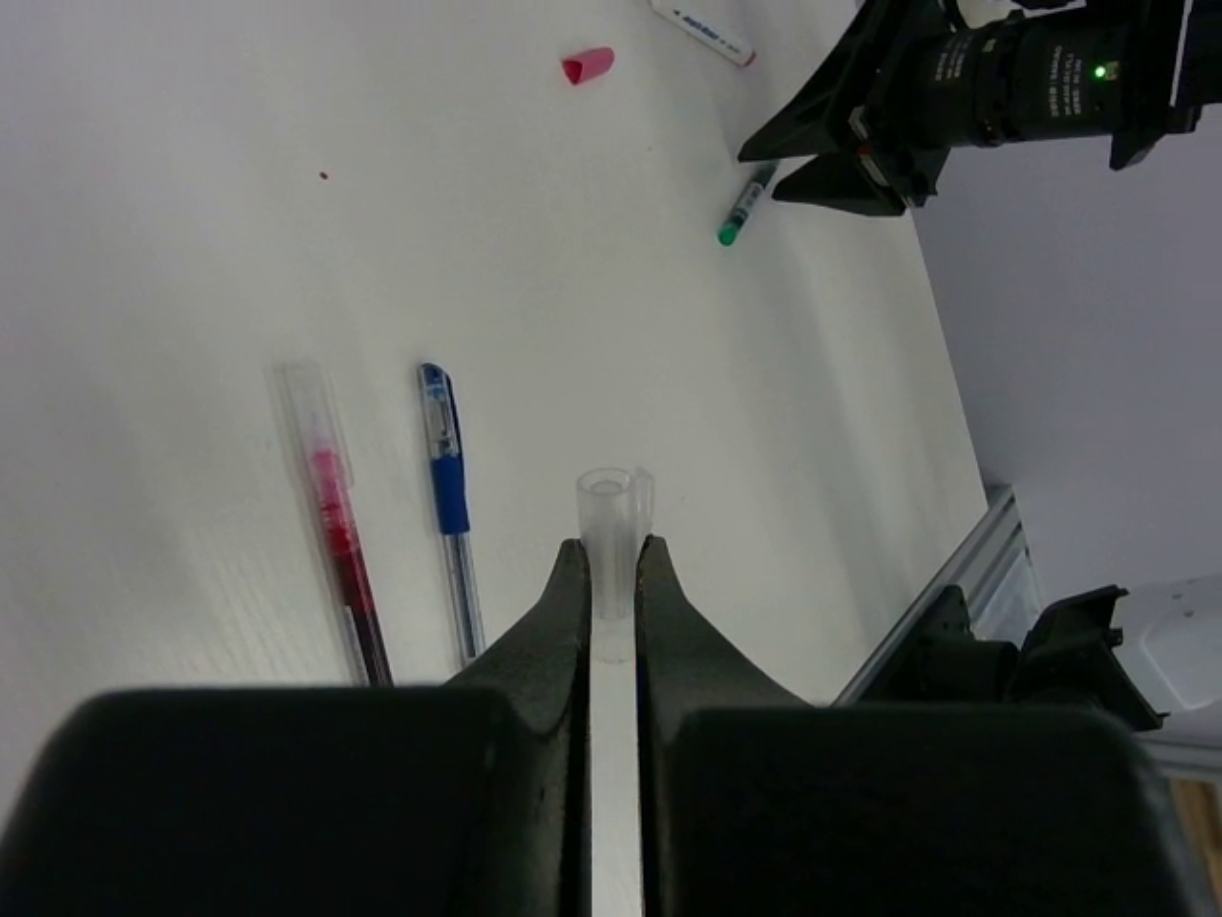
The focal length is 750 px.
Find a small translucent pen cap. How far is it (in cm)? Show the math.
Location: (613, 497)
Endpoints: (583, 544), (642, 544)
Apparent size = 642 - 583 = 59 px
True size ≈ 1.1 cm
Distance = focal length × true size / apparent size = 750 × 1.1 / 59 = 14.0 cm
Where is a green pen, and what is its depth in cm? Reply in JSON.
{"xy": [757, 186], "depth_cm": 47.9}
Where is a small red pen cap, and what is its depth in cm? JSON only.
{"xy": [587, 65], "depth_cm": 37.1}
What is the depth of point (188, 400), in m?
0.229
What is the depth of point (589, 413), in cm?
35.1
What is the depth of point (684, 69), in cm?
44.6
